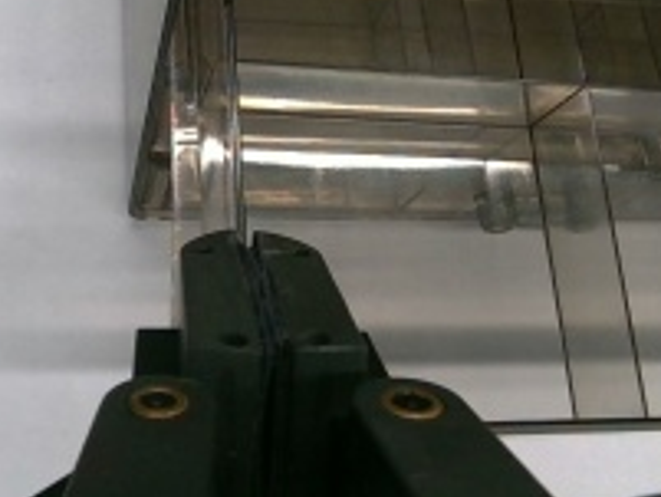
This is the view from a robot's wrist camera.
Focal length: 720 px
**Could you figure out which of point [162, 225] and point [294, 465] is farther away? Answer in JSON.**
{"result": "point [162, 225]"}

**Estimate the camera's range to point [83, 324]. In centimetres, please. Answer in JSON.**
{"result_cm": 18.6}

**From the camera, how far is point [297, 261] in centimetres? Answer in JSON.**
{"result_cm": 10.9}

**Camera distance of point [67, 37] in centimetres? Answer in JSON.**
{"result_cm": 21.6}

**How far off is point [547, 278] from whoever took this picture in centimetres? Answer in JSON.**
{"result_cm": 24.0}

